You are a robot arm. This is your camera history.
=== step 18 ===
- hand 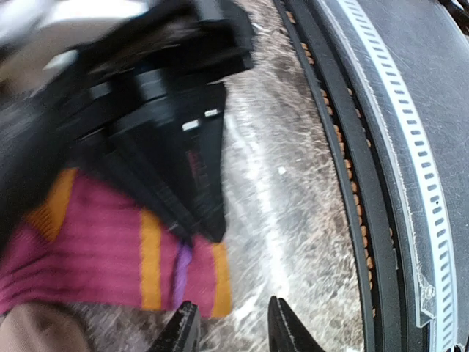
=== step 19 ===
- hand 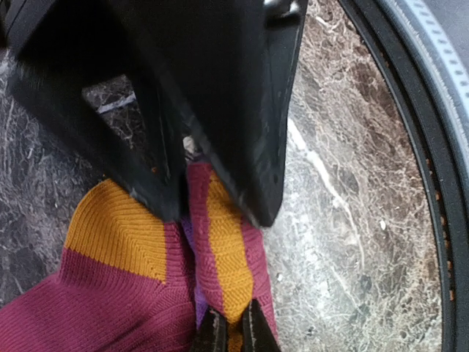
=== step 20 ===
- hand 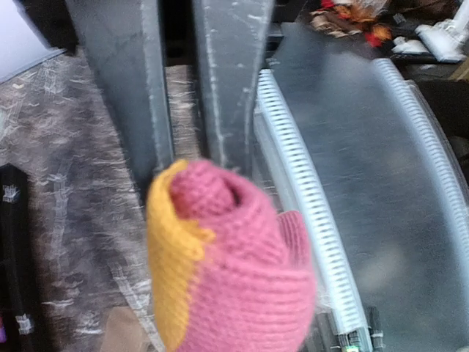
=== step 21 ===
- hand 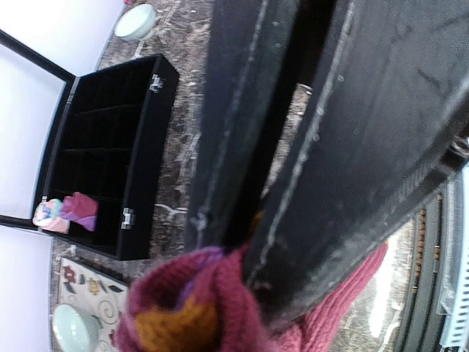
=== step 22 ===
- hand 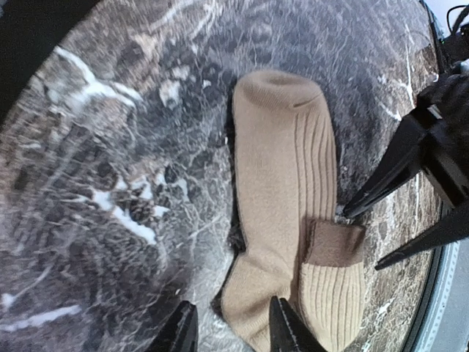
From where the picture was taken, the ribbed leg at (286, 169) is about 15 cm away.
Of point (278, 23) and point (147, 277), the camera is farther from point (278, 23).
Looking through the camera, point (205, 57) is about 14 cm away.
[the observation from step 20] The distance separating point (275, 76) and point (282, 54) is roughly 8 cm.
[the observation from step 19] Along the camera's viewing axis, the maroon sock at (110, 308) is 10 cm out.
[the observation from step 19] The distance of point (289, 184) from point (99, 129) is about 9 cm.
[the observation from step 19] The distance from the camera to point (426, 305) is 11 cm.
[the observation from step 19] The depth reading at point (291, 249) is 11 cm.
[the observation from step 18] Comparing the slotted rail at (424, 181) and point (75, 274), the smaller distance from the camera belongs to point (75, 274).
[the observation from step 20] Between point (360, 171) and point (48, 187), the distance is 60 cm.
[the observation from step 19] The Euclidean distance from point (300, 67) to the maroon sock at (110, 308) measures 16 cm.
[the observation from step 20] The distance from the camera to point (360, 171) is 43 cm.
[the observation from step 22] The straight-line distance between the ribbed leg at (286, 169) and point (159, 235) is 8 cm.
